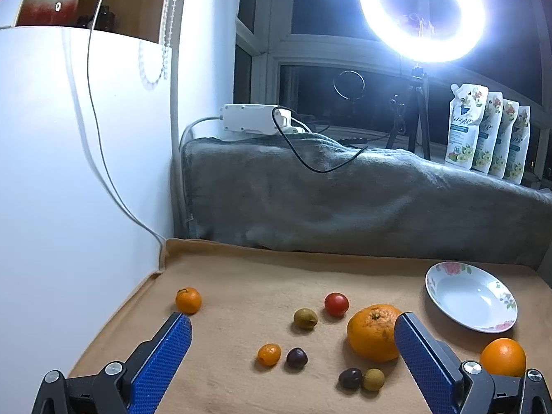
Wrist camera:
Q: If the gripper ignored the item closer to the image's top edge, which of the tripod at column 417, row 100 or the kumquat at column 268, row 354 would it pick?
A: The kumquat
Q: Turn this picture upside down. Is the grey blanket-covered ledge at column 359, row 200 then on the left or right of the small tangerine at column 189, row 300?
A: Left
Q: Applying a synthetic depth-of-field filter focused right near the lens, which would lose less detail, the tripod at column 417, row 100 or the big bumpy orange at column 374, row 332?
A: The big bumpy orange
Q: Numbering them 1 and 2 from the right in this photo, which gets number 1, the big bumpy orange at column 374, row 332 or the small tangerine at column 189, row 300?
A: The big bumpy orange
